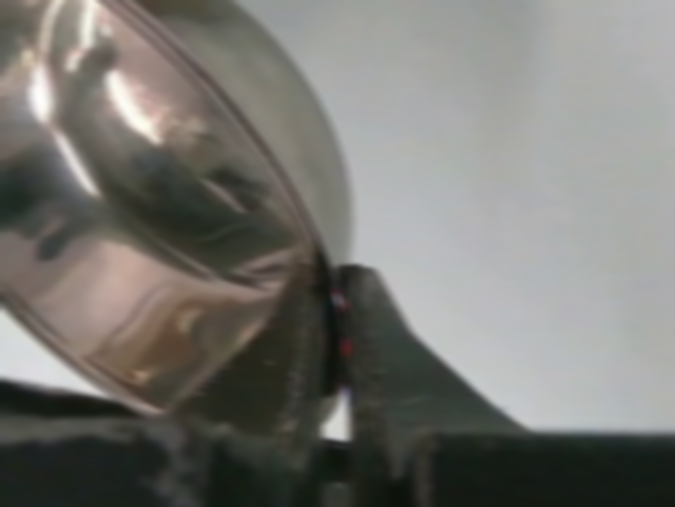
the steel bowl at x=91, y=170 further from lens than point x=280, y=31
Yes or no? no
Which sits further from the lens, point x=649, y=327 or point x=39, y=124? point x=649, y=327
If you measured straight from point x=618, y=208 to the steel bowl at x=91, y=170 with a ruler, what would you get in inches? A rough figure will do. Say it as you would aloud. seven inches
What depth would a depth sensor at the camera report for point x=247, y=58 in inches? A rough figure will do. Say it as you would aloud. five inches
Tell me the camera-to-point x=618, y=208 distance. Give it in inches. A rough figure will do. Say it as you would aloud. ten inches
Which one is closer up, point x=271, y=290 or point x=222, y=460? point x=222, y=460
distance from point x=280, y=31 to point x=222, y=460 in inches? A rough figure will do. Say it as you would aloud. ten inches
